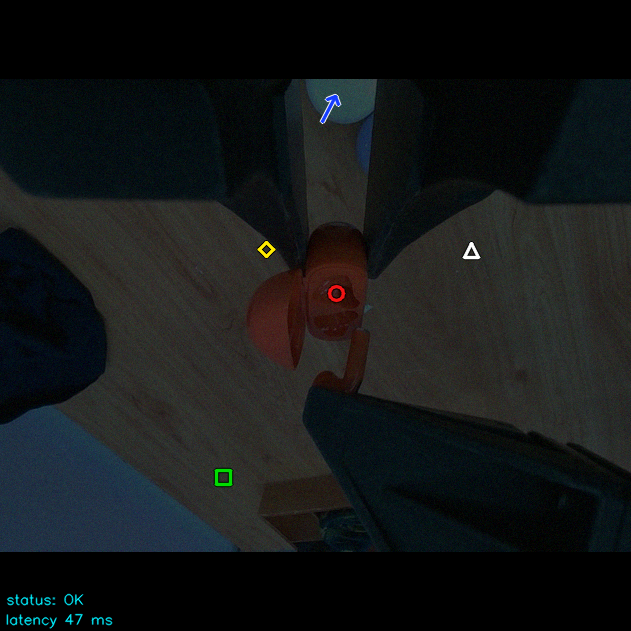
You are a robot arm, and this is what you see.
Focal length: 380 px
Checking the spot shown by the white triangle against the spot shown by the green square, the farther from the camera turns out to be the spot shown by the green square.
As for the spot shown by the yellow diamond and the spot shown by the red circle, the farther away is the spot shown by the yellow diamond.
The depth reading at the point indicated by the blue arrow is 9.3 inches.
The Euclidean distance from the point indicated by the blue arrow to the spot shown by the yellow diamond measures 5.4 inches.
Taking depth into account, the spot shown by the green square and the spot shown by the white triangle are 19.8 inches apart.
